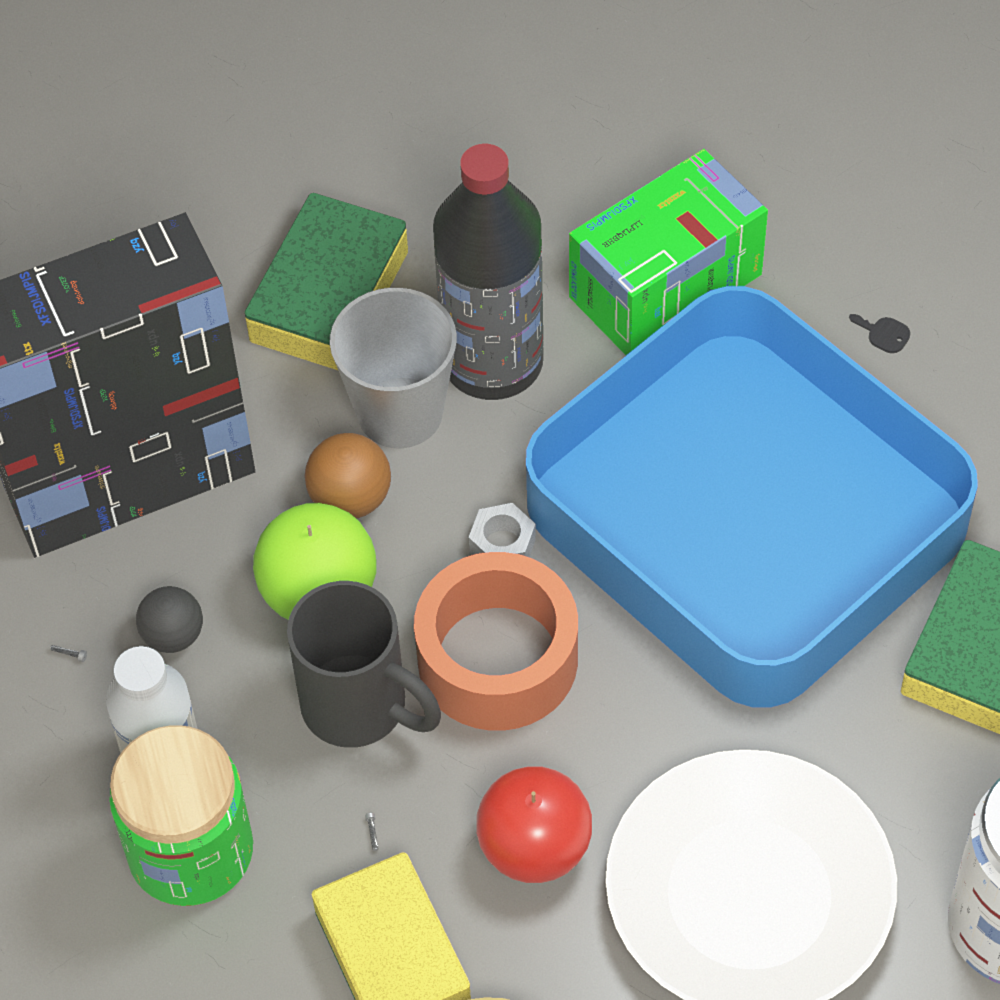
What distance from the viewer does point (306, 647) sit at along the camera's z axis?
174.8 cm

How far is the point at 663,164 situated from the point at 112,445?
1.561 feet

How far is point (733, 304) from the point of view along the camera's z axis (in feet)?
6.18

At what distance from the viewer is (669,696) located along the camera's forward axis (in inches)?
69.78

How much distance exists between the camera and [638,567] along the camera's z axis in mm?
1820

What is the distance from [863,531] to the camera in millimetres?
1831

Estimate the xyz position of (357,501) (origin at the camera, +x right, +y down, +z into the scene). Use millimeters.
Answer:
(-92, 1, 1810)

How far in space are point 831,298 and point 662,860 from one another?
1.467 ft

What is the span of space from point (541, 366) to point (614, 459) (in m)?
0.09

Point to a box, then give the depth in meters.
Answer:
[117, 385], 1.726 meters

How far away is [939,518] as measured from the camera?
183.5 centimetres

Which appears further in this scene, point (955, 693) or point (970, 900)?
point (955, 693)

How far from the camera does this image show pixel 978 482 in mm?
1853

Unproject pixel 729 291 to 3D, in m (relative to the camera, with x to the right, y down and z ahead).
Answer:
(0.154, -0.140, 1.873)

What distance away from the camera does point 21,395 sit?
169.2 centimetres

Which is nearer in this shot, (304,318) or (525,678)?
(525,678)

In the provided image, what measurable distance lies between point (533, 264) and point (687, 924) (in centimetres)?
43.2

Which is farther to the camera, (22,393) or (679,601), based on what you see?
(679,601)
